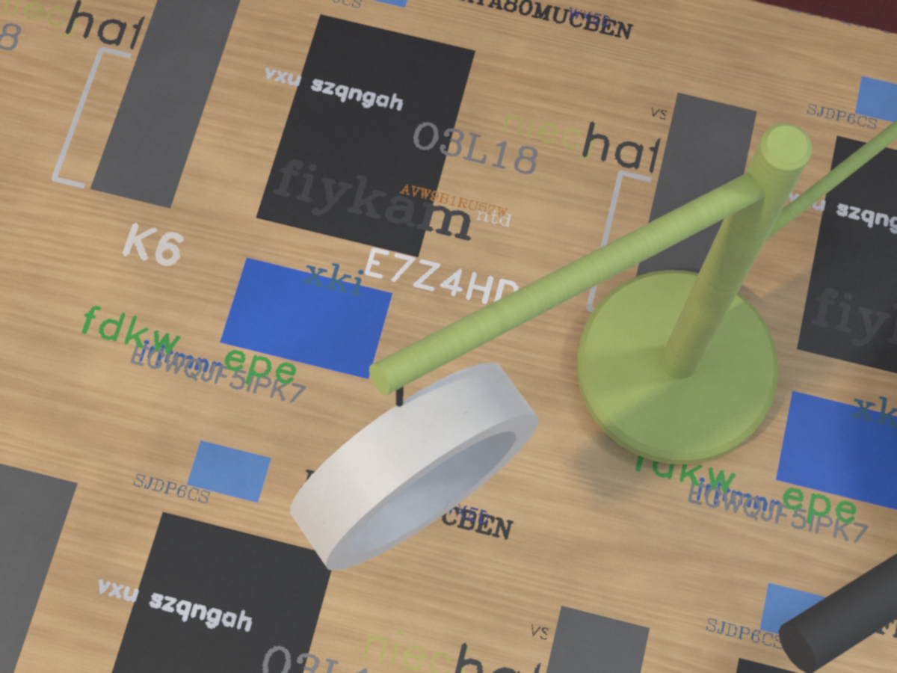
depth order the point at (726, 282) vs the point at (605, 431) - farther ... the point at (605, 431)
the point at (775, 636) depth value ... 0.796 m
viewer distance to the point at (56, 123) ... 0.877 m
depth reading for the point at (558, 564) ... 0.805 m
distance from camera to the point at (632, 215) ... 0.869 m
